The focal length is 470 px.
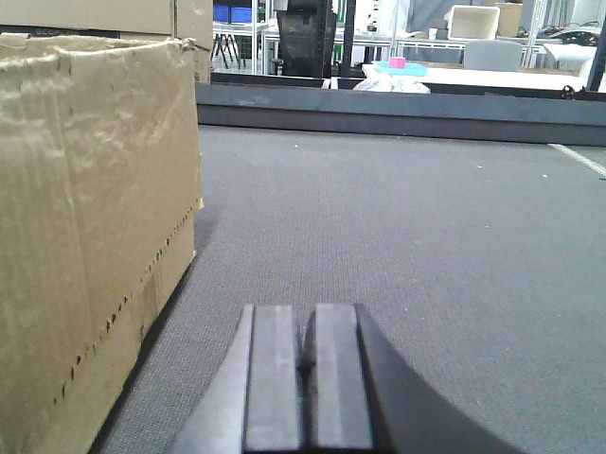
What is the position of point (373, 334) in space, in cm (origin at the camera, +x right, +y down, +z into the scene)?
(1.5, 2.6, 9.8)

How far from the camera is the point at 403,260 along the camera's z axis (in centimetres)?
47.2

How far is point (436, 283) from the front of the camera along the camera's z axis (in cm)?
43.3

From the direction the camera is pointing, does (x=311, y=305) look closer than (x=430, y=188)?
Yes

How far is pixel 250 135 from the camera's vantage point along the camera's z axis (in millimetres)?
915

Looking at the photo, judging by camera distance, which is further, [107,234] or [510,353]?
[510,353]

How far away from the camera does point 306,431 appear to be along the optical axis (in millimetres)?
74

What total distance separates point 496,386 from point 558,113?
78.8 centimetres

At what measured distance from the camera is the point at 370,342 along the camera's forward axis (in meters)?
0.10

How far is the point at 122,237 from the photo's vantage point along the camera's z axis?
0.26 metres

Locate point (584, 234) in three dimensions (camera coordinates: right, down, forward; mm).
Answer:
(321, 26, 542)

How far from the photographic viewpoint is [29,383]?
0.18 metres

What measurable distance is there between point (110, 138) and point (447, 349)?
268 mm

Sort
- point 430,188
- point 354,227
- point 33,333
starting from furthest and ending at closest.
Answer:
1. point 430,188
2. point 354,227
3. point 33,333

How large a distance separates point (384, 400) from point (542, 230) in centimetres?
53.9

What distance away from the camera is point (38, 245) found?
0.571ft

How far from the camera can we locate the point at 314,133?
93.9 cm

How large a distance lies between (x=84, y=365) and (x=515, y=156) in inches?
30.26

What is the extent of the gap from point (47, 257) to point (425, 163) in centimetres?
67.2

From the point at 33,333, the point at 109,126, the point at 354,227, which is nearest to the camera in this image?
the point at 33,333

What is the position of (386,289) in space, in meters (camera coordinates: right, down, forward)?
(0.075, 0.070, 0.421)

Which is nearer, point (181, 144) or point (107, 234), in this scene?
point (107, 234)

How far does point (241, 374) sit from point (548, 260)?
1.545ft
